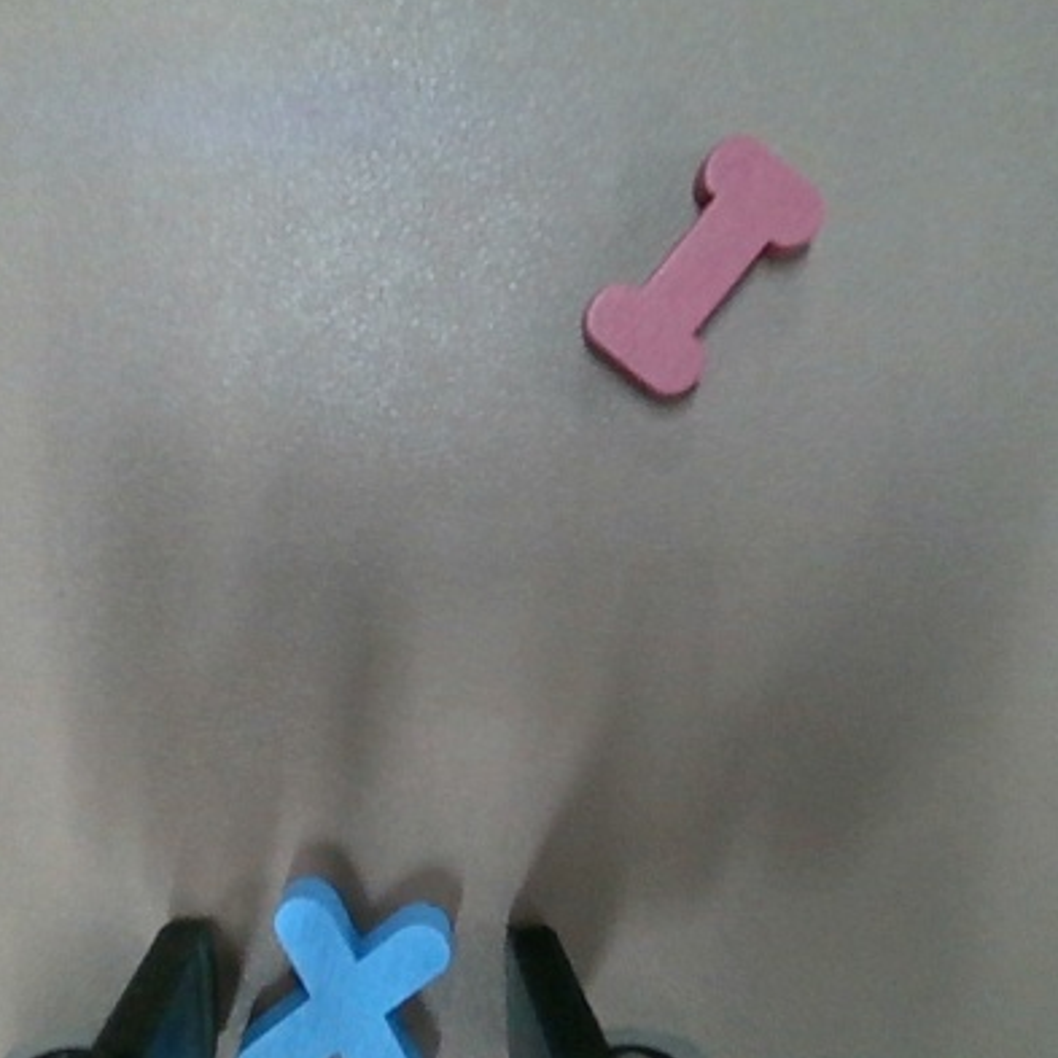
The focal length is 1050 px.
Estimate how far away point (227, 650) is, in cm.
14.8
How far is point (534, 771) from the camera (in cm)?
14.9
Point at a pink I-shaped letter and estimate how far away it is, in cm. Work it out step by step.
Position in the image: (760, 203)
Opposite edges: (622, 369), (785, 165)
Apparent size = √((785 − 622)² + (369 − 165)²) = 261 px
Physical size ≈ 3.3 cm
Depth = focal length × physical size ÷ apparent size = 1050 × 3.3 ÷ 261 = 13.3 cm
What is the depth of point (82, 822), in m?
0.15
